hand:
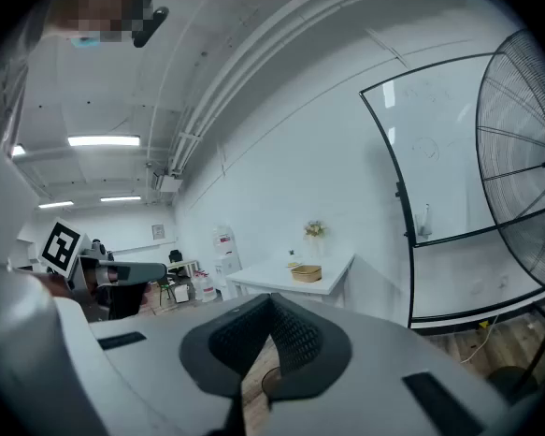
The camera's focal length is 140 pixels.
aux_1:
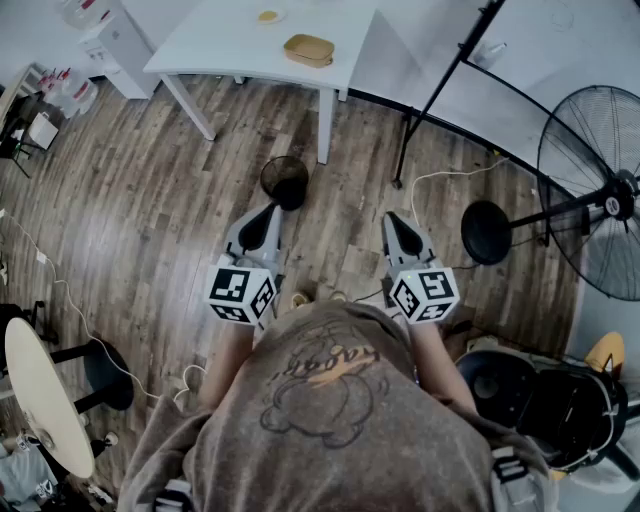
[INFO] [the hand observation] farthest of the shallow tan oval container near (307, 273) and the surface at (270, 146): surface at (270, 146)
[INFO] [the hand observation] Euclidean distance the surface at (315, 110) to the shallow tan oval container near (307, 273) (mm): 1380
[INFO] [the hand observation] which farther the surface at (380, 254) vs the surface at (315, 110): surface at (315, 110)
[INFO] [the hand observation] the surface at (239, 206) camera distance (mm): 1977
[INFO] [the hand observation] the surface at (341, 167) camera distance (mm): 1038
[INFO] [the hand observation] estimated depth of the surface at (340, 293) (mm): 1100
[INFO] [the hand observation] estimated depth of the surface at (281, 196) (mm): 1464
